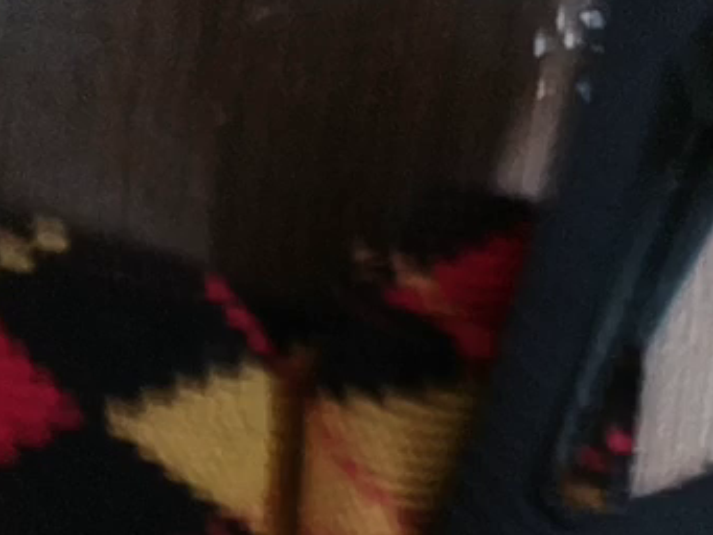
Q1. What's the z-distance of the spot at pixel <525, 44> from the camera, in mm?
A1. 107 mm

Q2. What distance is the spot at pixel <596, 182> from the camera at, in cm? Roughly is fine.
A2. 6 cm

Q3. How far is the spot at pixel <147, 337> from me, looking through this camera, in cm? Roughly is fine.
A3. 7 cm

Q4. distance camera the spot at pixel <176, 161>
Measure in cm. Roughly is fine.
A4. 7 cm

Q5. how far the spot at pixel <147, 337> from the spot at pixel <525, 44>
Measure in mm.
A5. 74 mm

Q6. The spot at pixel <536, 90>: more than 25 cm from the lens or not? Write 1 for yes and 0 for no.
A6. 0

